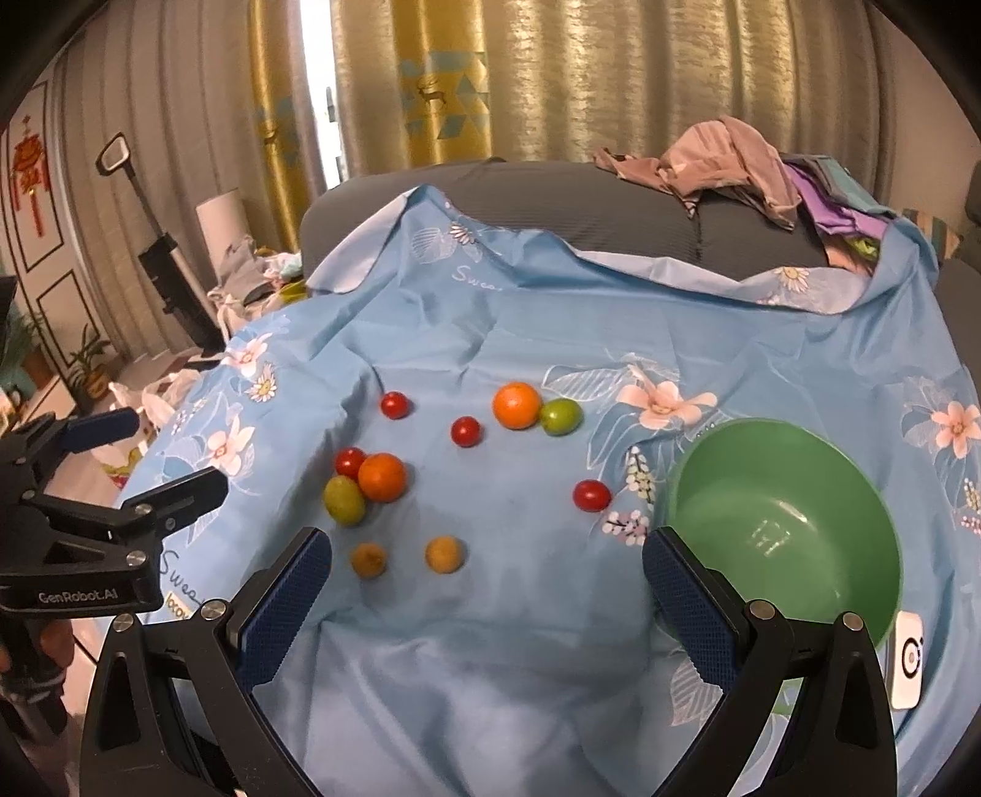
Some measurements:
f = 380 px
How wide is the green fruit at pixel <560, 415> from the gripper's point of view? I need it in millimeters. Answer in a sentence. The breadth of the green fruit at pixel <560, 415> is about 42mm.
Which is closer to where the photo was taken from, the red tomato at pixel <350, 461> or the blue floral cloth at pixel <491, 644>? Answer in a sentence. Checking the red tomato at pixel <350, 461> against the blue floral cloth at pixel <491, 644>, the one with less depth is the blue floral cloth.
how far apart the red tomato at pixel <350, 461> and the small orange at pixel <517, 405>
I need it in millimeters. Answer in a sentence. The Euclidean distance from the red tomato at pixel <350, 461> to the small orange at pixel <517, 405> measures 161mm.
Looking at this photo, what's the depth of the lone cherry tomato at pixel <592, 495>? I need it in millimeters. Answer in a sentence. The distance between the lens and the lone cherry tomato at pixel <592, 495> is 282mm.
Looking at this photo, what's the depth of the green fruit at pixel <560, 415>? I need it in millimeters. Answer in a sentence. The distance between the lens and the green fruit at pixel <560, 415> is 342mm.
Pick the farther one: the small orange at pixel <517, 405> or the olive-green fruit at pixel <345, 500>. Answer in a sentence. Of the small orange at pixel <517, 405> and the olive-green fruit at pixel <345, 500>, the one with the larger depth is the small orange.
